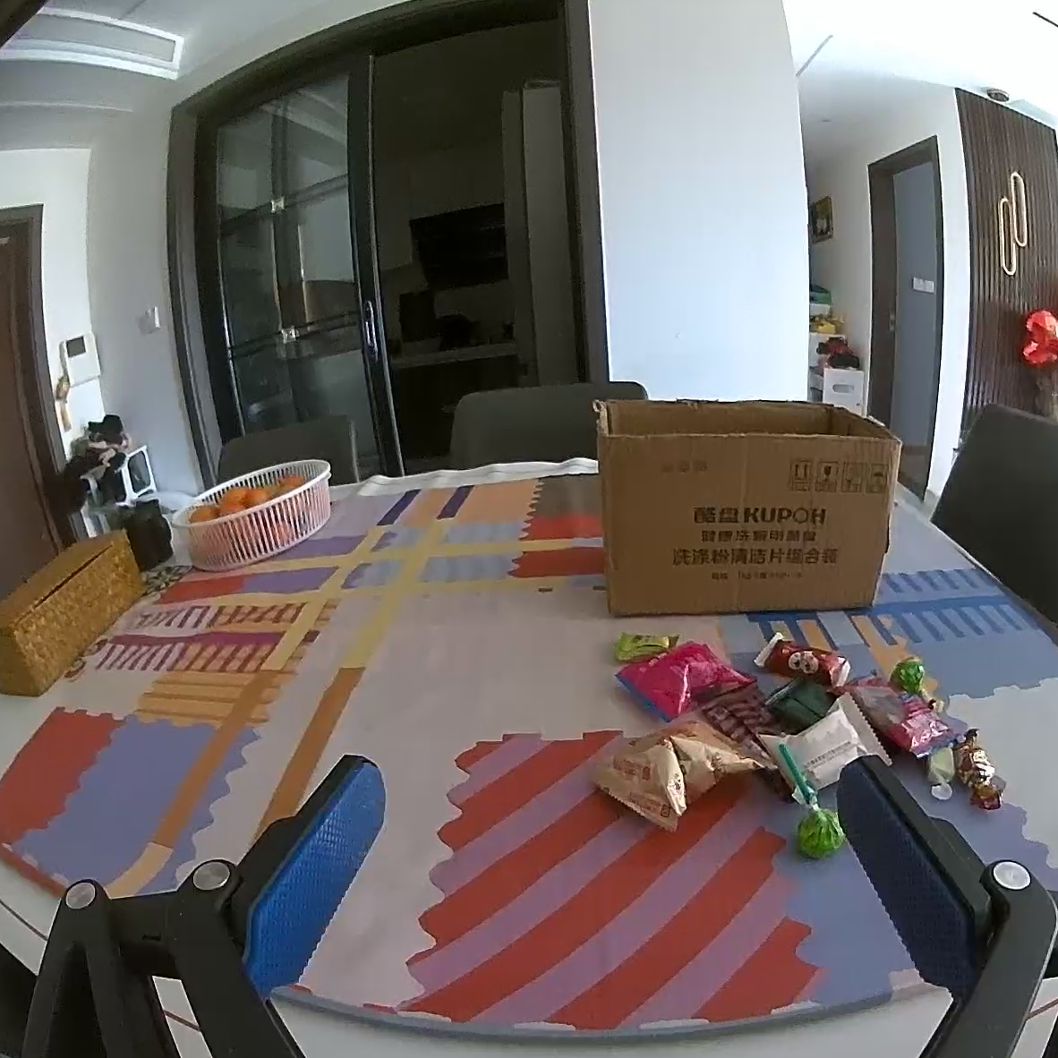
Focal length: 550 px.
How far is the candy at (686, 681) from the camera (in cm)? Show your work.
Actual size ≈ 3.8 cm
Edges: (672, 650), (697, 703)
Size in the image = √((697 − 672)² + (703 − 650)²) = 59 px
Distance from the camera = focal length × actual size ÷ size in the image = 550 × 3.8 ÷ 59 = 35.4 cm
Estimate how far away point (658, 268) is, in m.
1.31
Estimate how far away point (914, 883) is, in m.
0.07
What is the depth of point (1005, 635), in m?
0.38
